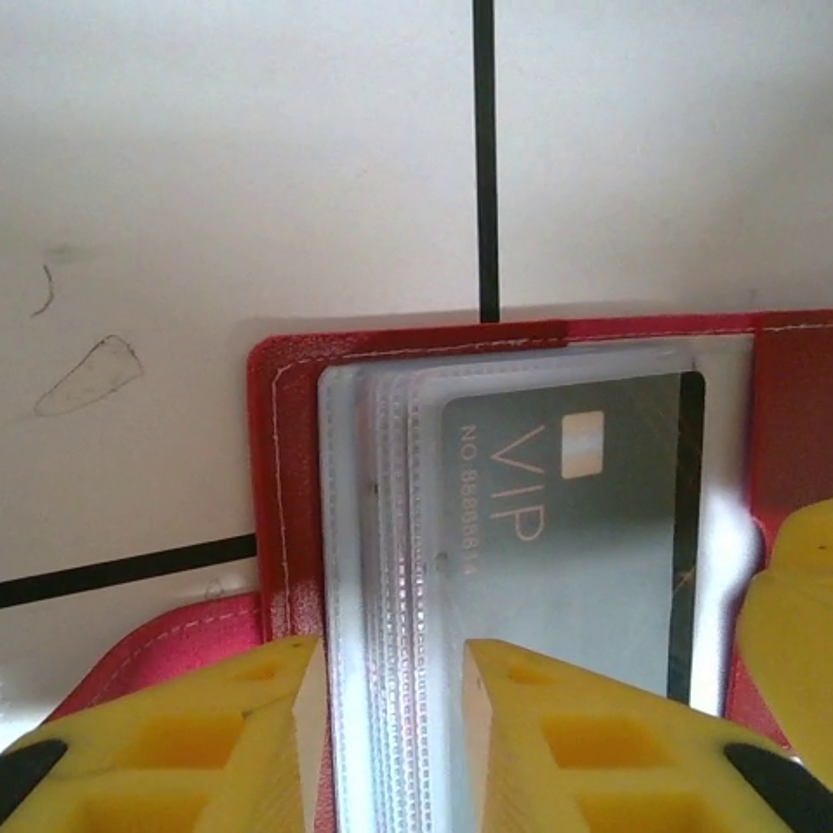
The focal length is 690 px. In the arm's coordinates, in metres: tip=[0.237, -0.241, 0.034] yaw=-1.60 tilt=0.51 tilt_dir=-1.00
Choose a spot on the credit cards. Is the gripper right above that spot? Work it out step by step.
Credit cards: at (578, 521)
Spot straight below the gripper: (346, 616)
Offset right in the image ≈ 0.042 m
Offset up in the image ≈ 0.011 m
Image right, in the arm's axes = (cos(yaw), sin(yaw)) = (cos(-1.60), sin(-1.60)) = (-0.029, -1.000)
Image up, in the arm's axes = (-sin(yaw), cos(yaw)) = (1.000, -0.029)
Move = offset right × image right + offset up × image up = 0.042 × (-0.029, -1.000) + 0.011 × (1.000, -0.029) = (0.010, -0.042) m
Target = tip + move = (0.237, -0.241) + (0.010, -0.042) = (0.247, -0.283) m
Length of the move = √(0.010² + (-0.042)²) = 0.043 m
Lined up (within 0.02 m)? 0.043 ≥ 0.02, so no
